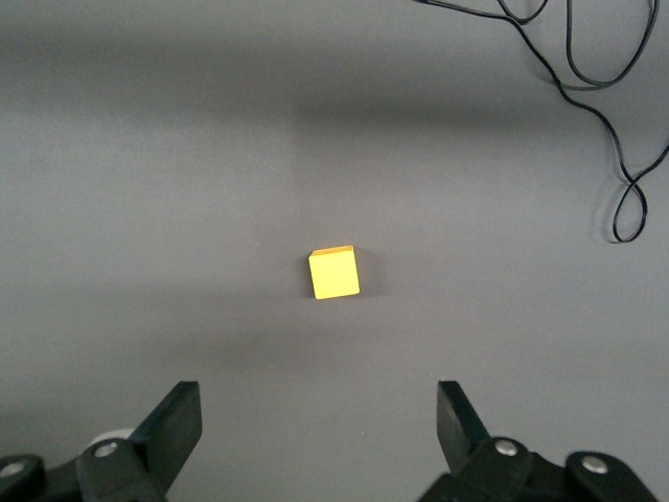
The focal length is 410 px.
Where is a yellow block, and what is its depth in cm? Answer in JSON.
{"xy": [332, 267], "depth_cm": 44.8}
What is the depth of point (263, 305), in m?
0.510
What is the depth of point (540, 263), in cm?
49.5
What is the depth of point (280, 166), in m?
0.487
